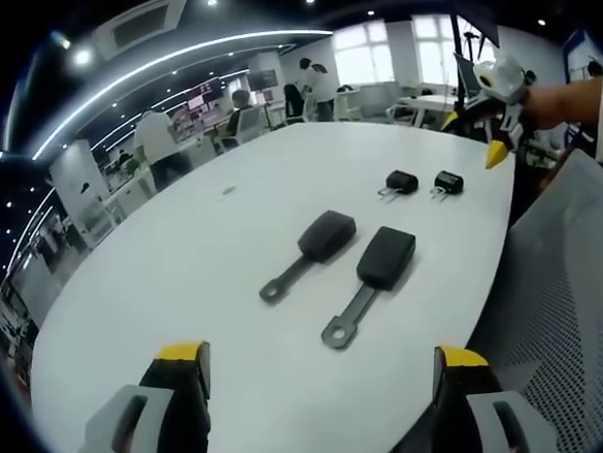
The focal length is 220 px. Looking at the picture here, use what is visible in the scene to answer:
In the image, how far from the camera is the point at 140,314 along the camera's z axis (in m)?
0.29

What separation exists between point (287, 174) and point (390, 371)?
1.654ft

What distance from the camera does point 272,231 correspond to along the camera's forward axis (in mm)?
373

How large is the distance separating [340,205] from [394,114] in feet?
8.26

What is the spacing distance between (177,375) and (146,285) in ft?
1.24

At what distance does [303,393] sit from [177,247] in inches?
15.20

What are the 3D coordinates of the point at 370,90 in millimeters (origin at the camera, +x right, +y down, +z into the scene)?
(1062, -2248, 2946)

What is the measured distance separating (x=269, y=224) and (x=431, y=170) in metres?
0.38

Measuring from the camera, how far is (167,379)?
0.205 feet

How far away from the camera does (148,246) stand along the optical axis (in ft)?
1.50

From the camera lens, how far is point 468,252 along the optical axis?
0.23 meters

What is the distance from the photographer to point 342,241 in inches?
11.50

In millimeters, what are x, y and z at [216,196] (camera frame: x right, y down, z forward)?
(-236, -85, 575)

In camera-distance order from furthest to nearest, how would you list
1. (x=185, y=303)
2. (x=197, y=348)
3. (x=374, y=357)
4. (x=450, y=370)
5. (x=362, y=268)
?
(x=185, y=303), (x=362, y=268), (x=374, y=357), (x=197, y=348), (x=450, y=370)

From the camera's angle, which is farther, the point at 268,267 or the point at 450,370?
the point at 268,267

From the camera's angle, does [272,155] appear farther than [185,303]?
Yes

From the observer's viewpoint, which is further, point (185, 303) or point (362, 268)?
point (185, 303)

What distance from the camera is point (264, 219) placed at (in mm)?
412

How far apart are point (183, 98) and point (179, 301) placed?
208.27 inches

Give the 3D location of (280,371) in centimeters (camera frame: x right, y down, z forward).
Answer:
(-2.3, 14.3, 18.2)

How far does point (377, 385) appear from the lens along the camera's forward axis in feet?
0.49

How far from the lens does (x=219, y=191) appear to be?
1.974 ft

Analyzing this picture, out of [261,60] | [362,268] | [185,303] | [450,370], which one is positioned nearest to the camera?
[450,370]
